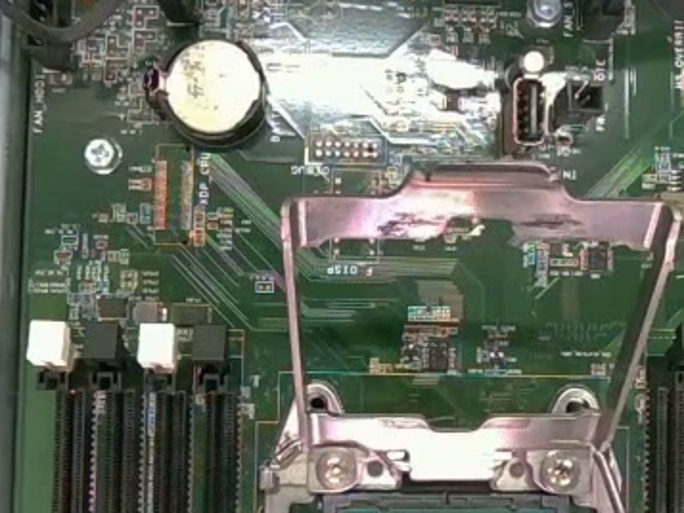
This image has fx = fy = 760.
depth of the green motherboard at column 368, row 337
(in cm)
16.2
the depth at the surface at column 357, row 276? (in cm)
16.4
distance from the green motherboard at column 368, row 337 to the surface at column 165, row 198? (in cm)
5.3
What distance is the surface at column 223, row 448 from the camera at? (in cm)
15.9
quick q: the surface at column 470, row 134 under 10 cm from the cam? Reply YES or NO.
NO.
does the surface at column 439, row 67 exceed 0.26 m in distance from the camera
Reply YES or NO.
NO.
